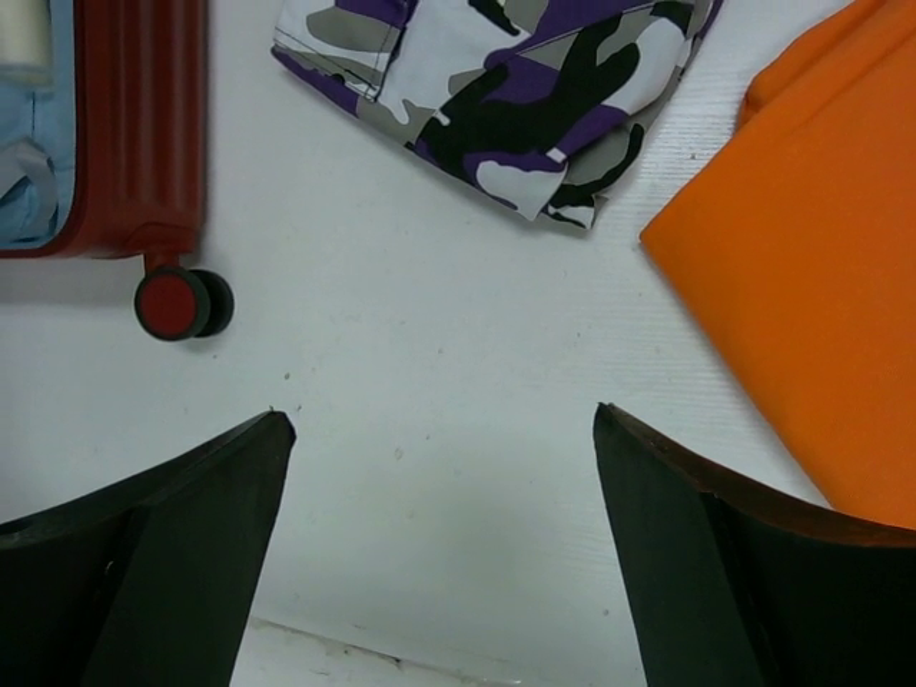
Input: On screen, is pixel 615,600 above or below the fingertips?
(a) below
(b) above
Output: a
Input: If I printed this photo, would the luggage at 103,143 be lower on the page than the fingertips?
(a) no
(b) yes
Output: a
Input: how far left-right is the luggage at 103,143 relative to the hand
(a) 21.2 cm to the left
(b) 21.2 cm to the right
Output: a
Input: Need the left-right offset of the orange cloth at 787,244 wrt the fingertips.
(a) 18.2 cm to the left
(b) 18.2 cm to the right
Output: b
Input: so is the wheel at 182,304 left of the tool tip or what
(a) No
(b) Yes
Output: b
